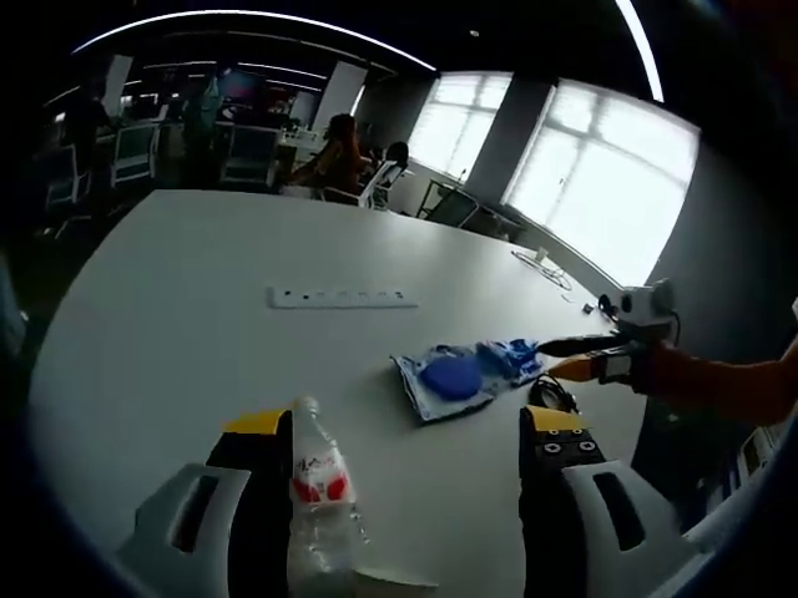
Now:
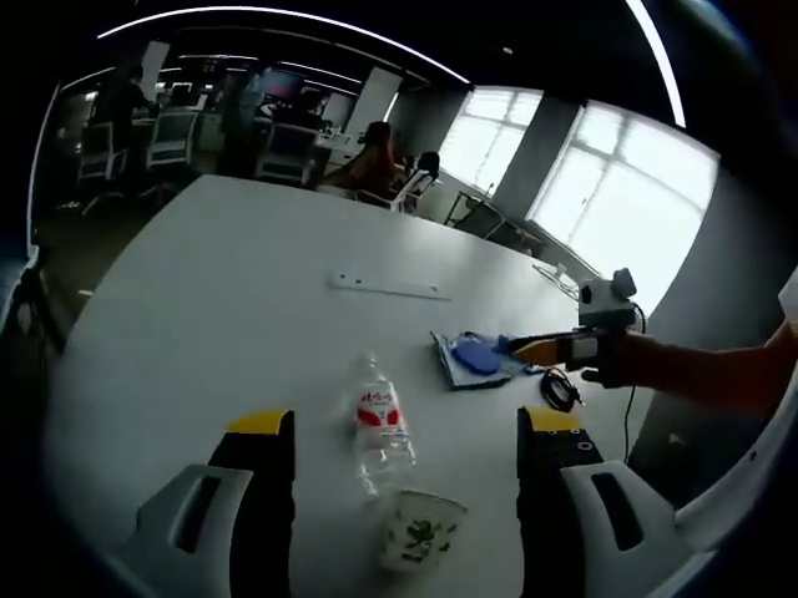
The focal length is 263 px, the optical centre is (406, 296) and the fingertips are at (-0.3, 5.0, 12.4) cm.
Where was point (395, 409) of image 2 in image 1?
[341, 474]
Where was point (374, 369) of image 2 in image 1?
[315, 421]
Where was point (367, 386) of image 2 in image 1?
[304, 448]
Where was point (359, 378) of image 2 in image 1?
[300, 429]
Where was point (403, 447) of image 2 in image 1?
[350, 522]
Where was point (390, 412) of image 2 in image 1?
[332, 483]
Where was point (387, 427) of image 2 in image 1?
[328, 503]
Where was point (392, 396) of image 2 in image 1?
[335, 459]
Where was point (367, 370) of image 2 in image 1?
[307, 422]
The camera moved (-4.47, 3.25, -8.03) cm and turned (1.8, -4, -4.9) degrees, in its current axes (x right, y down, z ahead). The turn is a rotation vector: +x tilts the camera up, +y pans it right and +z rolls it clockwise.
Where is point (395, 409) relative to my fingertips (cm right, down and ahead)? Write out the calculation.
Same point in image 1: (341, 474)
Lens distortion: too large to triangulate
Estimated depth ~ 25.5 cm
Right of the camera ~ -1.1 cm
Down from the camera ~ 11.7 cm
Offset = (right, down, depth) - fingertips = (-1.1, 11.7, 25.5) - (-0.3, 5.0, 12.4) = (-0.8, 6.7, 13.1) cm
Between the fingers? no
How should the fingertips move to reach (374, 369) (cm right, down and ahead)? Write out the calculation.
Same point in image 1: (315, 421)
Lens distortion: too large to triangulate
Estimated depth ~ 30.6 cm
Right of the camera ~ -3.8 cm
Down from the camera ~ 8.7 cm
Offset = (right, down, depth) - fingertips = (-3.8, 8.7, 30.6) - (-0.3, 5.0, 12.4) = (-3.5, 3.7, 18.2) cm
Between the fingers? no
